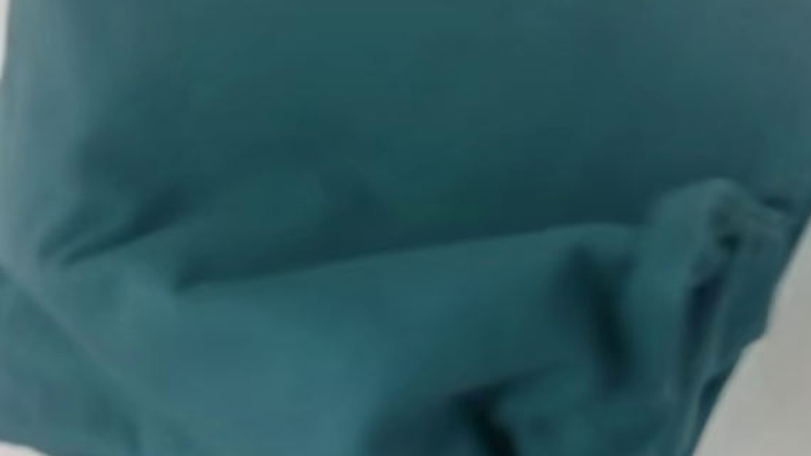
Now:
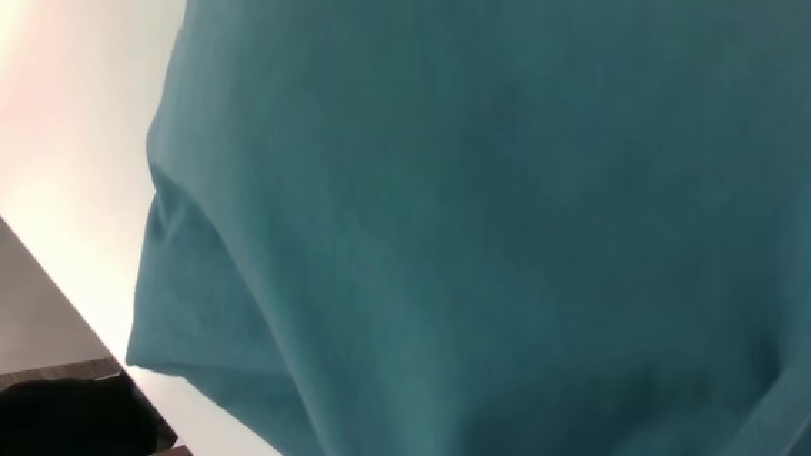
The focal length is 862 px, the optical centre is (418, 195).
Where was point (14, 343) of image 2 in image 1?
out of view
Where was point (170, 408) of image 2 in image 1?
out of view
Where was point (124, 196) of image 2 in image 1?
out of view
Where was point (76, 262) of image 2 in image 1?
out of view
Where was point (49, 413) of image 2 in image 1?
out of view
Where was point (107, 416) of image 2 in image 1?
out of view
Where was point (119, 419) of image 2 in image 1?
out of view
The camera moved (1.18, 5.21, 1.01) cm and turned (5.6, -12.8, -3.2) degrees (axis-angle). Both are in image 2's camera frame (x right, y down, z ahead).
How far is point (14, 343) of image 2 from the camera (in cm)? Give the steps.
Same point in image 1: out of view, so can't triangulate
Depth ≈ 78.2 cm
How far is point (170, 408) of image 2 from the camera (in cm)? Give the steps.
Same point in image 1: out of view, so can't triangulate
Depth ≈ 33.1 cm
